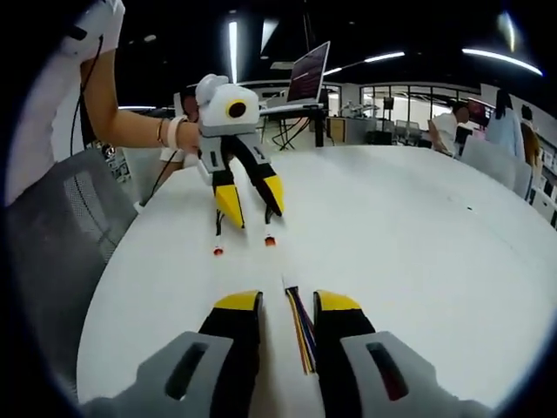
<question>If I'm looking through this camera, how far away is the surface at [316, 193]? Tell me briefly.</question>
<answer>Maybe 28.8 cm.</answer>
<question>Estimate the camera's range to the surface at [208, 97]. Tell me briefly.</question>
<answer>About 18.2 cm from the camera.</answer>
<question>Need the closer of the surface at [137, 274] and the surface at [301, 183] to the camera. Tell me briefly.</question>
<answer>That's the surface at [137, 274].</answer>
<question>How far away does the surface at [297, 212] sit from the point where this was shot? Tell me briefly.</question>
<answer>The camera is 24.2 cm from the surface at [297, 212].</answer>
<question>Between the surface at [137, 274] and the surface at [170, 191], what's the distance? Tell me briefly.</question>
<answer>About 26.2 cm.</answer>
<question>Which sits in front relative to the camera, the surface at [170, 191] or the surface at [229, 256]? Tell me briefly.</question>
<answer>Closer: the surface at [229, 256]</answer>
